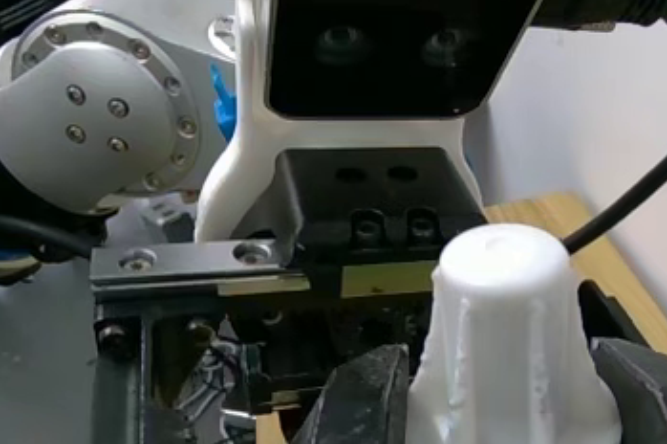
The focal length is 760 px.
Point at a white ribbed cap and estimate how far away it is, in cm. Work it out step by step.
Position in the image: (505, 408)
Opposite edges: (408, 415), (622, 427)
Size in the image = √((622 − 408)² + (427 − 415)²) = 214 px
True size ≈ 2.4 cm
Depth = focal length × true size ÷ size in the image = 760 × 2.4 ÷ 214 = 8.5 cm
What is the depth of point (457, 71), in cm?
13.2
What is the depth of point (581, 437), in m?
0.081
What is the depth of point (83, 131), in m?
0.214
